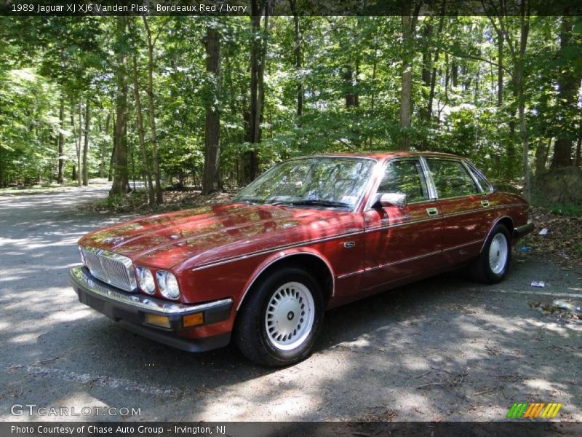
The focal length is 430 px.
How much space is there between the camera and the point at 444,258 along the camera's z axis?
4.59 m

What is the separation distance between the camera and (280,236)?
3152 millimetres

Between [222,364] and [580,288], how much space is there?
446 centimetres

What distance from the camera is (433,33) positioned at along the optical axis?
8.77 metres

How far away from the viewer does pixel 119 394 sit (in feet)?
9.26

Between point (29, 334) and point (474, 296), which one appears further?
point (474, 296)

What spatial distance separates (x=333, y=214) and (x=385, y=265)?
0.73 metres

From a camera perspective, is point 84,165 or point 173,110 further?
point 84,165

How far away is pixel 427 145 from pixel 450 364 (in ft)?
30.5

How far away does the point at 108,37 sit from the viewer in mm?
10812

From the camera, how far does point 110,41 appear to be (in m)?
11.2

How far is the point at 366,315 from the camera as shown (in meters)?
4.32

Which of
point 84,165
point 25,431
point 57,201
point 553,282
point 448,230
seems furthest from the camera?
point 84,165

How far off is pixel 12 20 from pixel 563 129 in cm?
1202

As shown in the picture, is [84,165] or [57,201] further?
[84,165]

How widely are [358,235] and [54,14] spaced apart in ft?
31.5

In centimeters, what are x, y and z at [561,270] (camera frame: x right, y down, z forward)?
(376, 72, 596)

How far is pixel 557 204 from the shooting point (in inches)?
380

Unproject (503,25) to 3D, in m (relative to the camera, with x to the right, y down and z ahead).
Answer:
(4.06, -3.68, 8.16)

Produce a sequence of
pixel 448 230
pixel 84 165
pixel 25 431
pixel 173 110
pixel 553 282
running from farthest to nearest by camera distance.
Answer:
pixel 84 165, pixel 173 110, pixel 553 282, pixel 448 230, pixel 25 431

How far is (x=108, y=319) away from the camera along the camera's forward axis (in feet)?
13.6

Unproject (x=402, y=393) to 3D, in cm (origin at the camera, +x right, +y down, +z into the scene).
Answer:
(74, 116, 283)

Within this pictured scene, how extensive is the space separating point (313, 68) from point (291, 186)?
773 cm
